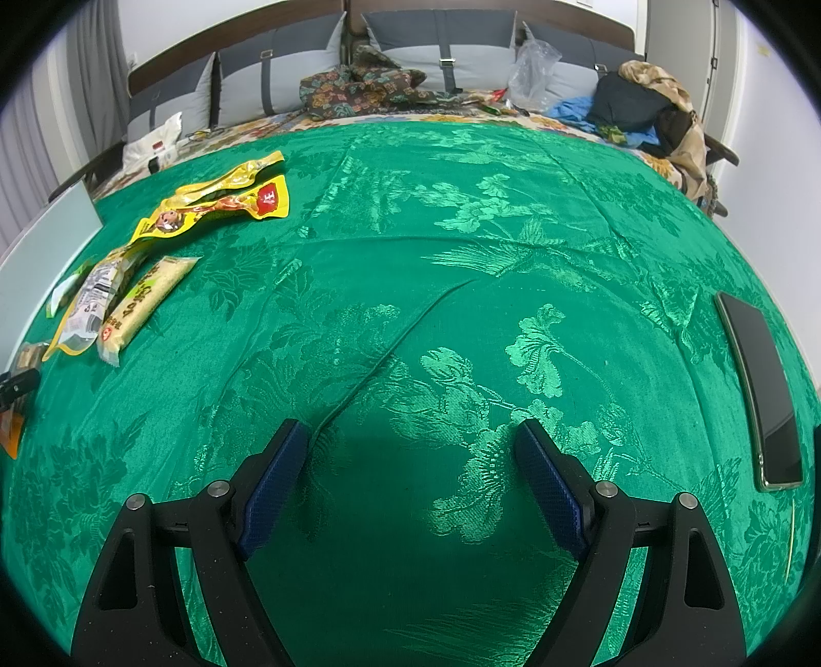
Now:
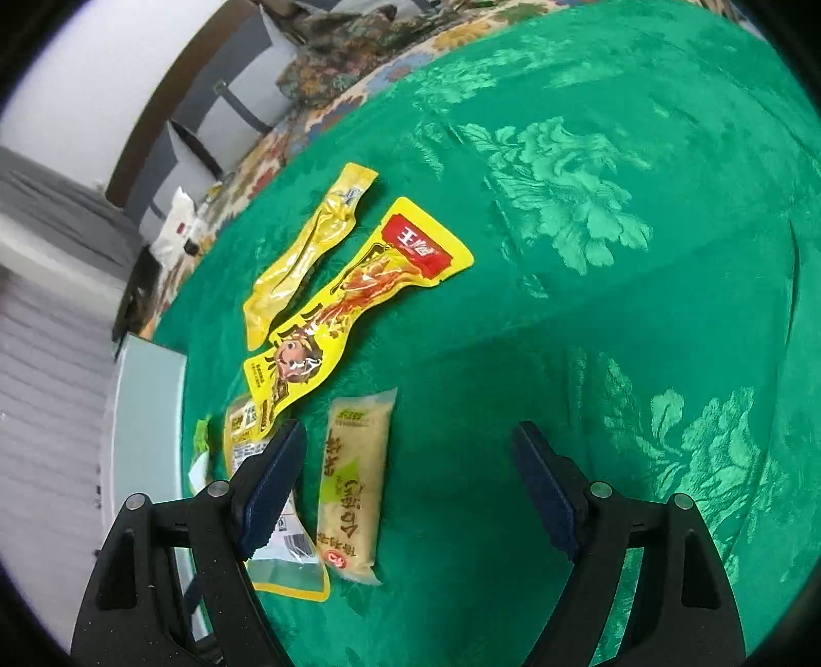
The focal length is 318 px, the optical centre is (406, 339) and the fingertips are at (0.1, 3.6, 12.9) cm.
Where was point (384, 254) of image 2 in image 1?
[250, 196]
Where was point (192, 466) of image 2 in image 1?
[61, 282]
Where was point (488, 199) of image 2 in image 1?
[322, 192]
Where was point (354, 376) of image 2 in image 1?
[190, 250]
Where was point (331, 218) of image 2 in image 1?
[243, 172]
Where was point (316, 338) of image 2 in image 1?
[186, 216]
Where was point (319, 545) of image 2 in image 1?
[104, 325]
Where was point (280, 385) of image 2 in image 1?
[151, 227]
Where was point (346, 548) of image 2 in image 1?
[117, 324]
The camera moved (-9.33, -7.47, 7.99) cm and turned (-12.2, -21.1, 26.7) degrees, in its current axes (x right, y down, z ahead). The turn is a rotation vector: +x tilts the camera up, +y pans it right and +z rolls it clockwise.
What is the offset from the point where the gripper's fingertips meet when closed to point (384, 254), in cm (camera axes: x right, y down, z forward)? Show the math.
Match in image 1: (250, 196)
Lens distortion: too large to triangulate
Depth by eye ~ 17.8 cm
Right of the camera = (x - centre x) * depth / focal length = (384 - 406) * 17.8 / 318 = -1.2 cm
Down from the camera = (y - centre y) * depth / focal length = (254 - 339) * 17.8 / 318 = -4.8 cm
Offset = (right, down, depth) - fingertips = (-1.2, -4.8, 17.8) - (0.1, 3.6, 12.9) = (-1.3, -8.4, 4.9) cm
Would closing now pinch that exact spot? no
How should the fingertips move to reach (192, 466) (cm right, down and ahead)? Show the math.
Match in image 1: (61, 282)
Lens distortion: too large to triangulate
Depth by eye ~ 23.8 cm
Right of the camera ~ -20.7 cm
Down from the camera ~ 12.3 cm
Offset = (right, down, depth) - fingertips = (-20.7, 12.3, 23.8) - (0.1, 3.6, 12.9) = (-20.8, 8.7, 10.9) cm
Would closing now pinch that exact spot? no
